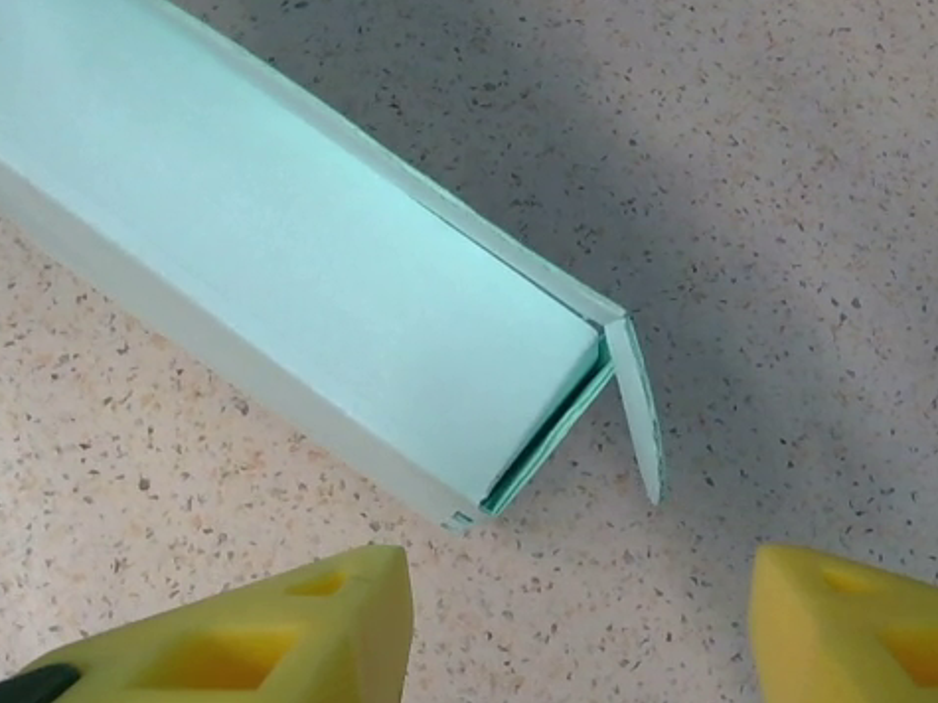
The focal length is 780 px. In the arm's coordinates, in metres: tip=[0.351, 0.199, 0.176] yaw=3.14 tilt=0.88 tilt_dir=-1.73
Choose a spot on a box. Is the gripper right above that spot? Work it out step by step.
Box: pixel (251, 230)
Where the gripper would land: (485, 609)
Gap right in the picture ≈ -0.051 m
Gap up in the picture ≈ 0.059 m
Picture right, in the arm's axes = (cos(yaw), sin(yaw)) = (cos(3.14), sin(3.14)) = (-1.000, 0.002)
Picture up, in the arm's axes = (-sin(yaw), cos(yaw)) = (-0.002, -1.000)
Move = gap right × picture right + gap up × picture up = -0.051 × (-1.000, 0.002) + 0.059 × (-0.002, -1.000) = (0.051, -0.059) m
Goal = tip + move = (0.351, 0.199) + (0.051, -0.059) = (0.402, 0.140) m
Distance to move = √(0.051² + (-0.059)²) = 0.078 m
Lined up (within 0.02 m)? 0.078 ≥ 0.02, so no
